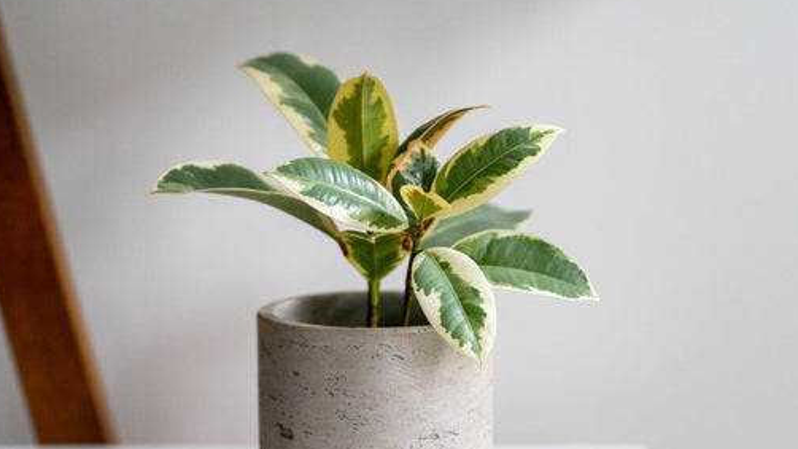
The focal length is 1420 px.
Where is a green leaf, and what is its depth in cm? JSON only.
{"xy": [240, 188], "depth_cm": 81.7}
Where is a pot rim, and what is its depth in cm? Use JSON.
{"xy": [326, 327], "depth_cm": 80.7}
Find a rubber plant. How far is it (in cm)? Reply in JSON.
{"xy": [401, 199], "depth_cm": 82.2}
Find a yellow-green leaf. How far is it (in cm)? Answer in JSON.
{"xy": [363, 126], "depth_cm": 81.4}
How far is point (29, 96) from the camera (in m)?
1.088
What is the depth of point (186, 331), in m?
1.109
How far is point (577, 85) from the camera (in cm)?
101.9
